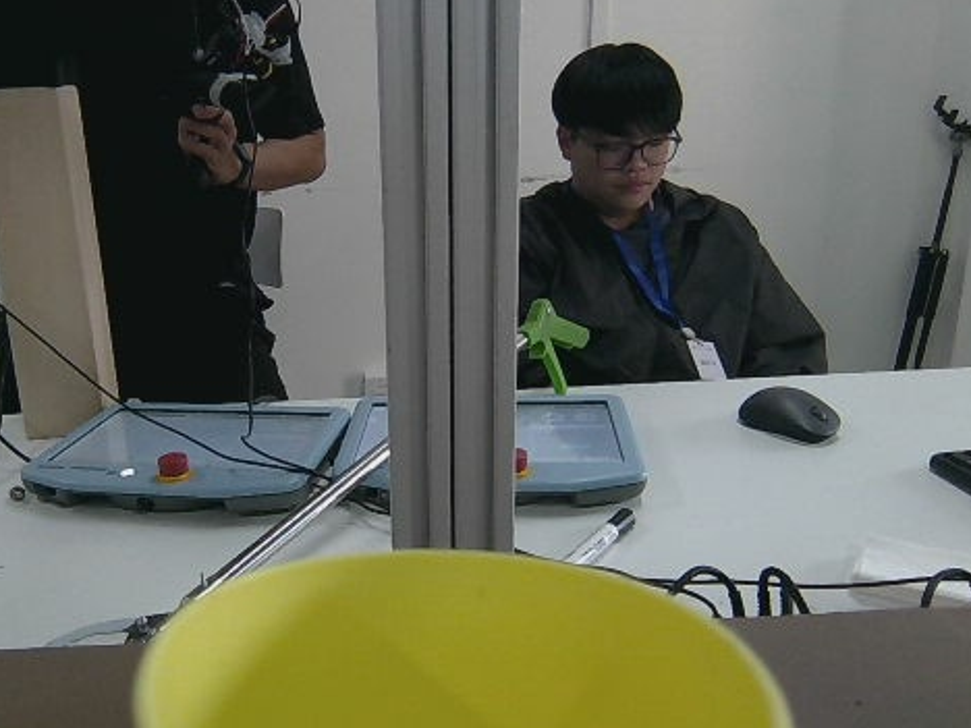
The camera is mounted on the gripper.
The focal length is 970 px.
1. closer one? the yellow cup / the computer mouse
yellow cup
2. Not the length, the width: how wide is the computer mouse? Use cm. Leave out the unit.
5.7
